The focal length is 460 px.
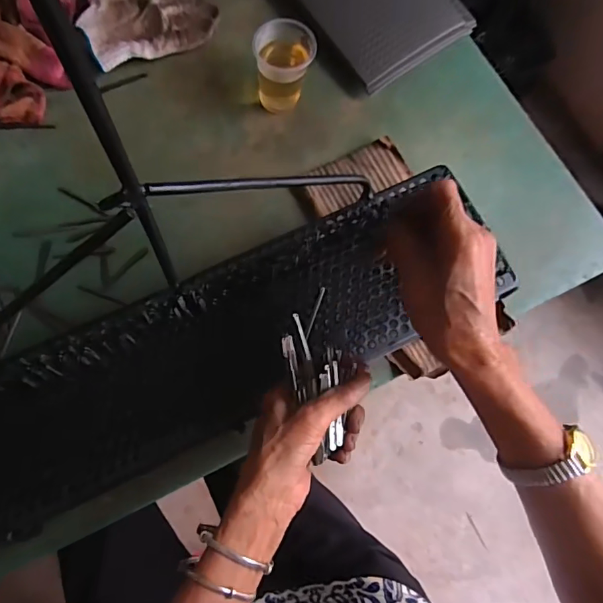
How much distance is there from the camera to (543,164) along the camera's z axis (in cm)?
61.4

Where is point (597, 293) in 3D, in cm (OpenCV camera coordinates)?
(73.1, -0.8, 126.2)

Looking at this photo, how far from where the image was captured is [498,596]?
3.441 ft

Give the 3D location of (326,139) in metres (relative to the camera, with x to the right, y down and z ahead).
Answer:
(0.025, -0.189, 0.585)

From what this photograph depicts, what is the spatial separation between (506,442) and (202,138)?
45.3cm

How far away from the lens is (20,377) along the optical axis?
364mm

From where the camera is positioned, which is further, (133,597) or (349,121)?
(349,121)

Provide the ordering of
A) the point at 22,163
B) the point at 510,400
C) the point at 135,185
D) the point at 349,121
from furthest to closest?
the point at 349,121, the point at 22,163, the point at 510,400, the point at 135,185

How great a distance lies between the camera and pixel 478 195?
0.600m

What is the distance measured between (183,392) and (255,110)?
0.358 meters

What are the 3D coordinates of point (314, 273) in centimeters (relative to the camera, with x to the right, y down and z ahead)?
(1.0, -2.4, 45.5)

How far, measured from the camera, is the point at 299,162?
571mm

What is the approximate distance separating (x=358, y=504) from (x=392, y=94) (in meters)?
0.809

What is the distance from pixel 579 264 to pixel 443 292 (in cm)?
34.0

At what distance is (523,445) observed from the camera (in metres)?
0.343

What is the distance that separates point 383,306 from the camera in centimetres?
45.2

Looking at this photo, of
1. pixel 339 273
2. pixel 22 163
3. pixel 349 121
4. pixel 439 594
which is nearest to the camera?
pixel 339 273

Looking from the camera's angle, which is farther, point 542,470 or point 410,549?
point 410,549

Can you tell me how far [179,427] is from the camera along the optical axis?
40.9cm

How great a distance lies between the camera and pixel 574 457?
13.15 inches

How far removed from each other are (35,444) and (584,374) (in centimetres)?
124.6

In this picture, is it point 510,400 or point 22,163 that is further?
point 22,163

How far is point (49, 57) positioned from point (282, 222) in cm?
33.1
